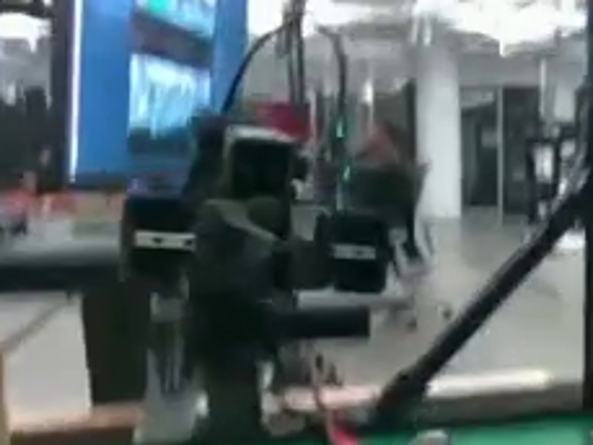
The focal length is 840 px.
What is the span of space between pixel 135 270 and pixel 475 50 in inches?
196.30

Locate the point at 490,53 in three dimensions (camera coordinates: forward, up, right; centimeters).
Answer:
(527.9, 106.0, 122.5)

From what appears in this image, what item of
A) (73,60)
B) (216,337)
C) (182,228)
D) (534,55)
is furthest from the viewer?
(534,55)

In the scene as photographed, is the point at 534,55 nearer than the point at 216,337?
No

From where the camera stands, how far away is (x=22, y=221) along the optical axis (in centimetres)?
134.2

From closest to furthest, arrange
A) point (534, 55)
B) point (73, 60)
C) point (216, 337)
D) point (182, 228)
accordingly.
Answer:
point (182, 228) → point (216, 337) → point (73, 60) → point (534, 55)

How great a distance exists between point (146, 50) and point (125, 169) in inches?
6.65

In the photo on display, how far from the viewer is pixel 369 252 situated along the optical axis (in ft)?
2.083

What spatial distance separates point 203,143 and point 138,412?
29.4 centimetres

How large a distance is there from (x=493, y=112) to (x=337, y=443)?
4.797 m

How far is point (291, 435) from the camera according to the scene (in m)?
0.777

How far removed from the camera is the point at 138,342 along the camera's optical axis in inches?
45.42

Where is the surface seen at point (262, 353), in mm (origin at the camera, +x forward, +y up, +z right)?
(762, -118, -28)

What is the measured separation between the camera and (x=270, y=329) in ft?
2.495

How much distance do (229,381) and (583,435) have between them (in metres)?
0.328

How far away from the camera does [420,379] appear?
77.9 cm

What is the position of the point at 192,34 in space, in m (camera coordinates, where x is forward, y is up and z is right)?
(1.361, 0.280, -0.148)

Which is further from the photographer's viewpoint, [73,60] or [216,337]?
[73,60]

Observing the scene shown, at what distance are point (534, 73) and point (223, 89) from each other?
13.588 ft

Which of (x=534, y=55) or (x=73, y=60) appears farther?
(x=534, y=55)

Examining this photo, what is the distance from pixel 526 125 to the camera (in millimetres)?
5251

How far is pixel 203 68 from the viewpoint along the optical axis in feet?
4.596

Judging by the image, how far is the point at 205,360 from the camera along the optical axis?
754 millimetres
